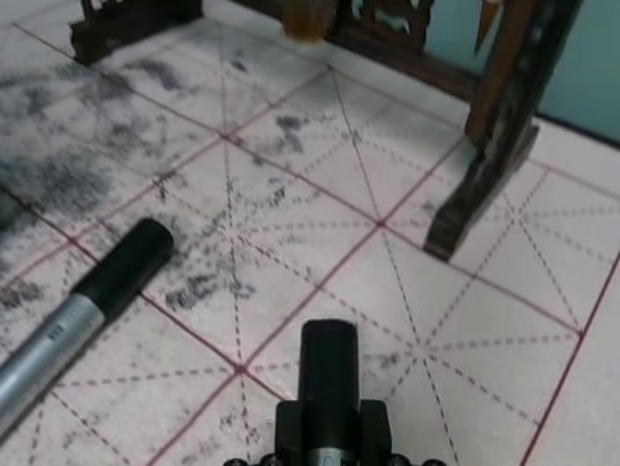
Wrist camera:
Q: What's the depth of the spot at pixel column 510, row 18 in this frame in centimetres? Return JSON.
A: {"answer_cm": 21.4}
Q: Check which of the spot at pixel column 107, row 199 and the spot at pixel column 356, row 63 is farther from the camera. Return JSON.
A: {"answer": "spot at pixel column 356, row 63"}
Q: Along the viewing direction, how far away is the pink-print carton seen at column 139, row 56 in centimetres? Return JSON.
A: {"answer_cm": null}
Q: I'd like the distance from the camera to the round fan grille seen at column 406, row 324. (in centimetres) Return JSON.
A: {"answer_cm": null}
